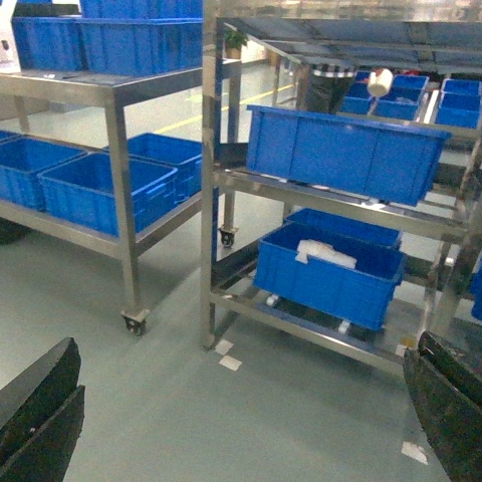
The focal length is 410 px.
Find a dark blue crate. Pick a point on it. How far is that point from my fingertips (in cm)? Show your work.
Where the fingertips would meet: pixel (248, 343), depth ≈ 10.0 cm
Dark blue crate: pixel (356, 295), depth ≈ 118.3 cm
Forward = object depth - fingertip depth = 118.3 - 10.0 = 108.3 cm
Right of the fingertips ≈ 41.0 cm
Down from the fingertips ≈ 10.5 cm
Straight-line distance = √(forward² + right² + down²) = √(108.3² + 41.0² + 10.5²) = 116.3 cm
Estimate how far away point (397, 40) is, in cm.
92.6
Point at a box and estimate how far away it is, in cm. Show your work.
Pixel: (334, 151)
Edges: (249, 142), (435, 169)
Size in the image = √((435 - 249)² + (169 - 142)²) = 188 px
Physical size ≈ 45.3 cm
Depth = focal length · physical size / size in the image = 410 · 45.3 / 188 = 98.8 cm
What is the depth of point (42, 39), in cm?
144.6
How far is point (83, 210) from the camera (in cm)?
143.0
